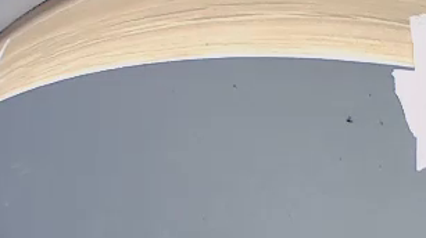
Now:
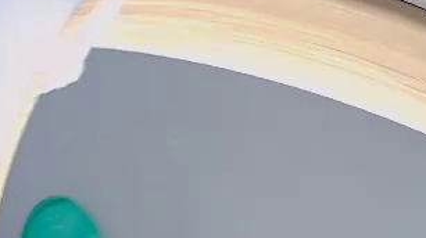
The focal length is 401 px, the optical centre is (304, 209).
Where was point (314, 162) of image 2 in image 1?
[103, 135]
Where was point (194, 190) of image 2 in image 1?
[30, 201]
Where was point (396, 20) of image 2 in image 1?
out of view
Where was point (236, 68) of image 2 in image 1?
[51, 80]
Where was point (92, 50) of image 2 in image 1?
out of view
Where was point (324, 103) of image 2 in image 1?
[110, 75]
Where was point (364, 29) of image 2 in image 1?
out of view
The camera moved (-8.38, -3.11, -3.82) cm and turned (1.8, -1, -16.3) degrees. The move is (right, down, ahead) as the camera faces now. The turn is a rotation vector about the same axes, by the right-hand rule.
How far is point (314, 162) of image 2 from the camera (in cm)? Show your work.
Match in image 1: (103, 135)
Lens distortion: too large to triangulate
Depth ≈ 19.9 cm
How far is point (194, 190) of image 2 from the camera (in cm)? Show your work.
Match in image 1: (30, 201)
Lens distortion: too large to triangulate
Depth ≈ 19.8 cm
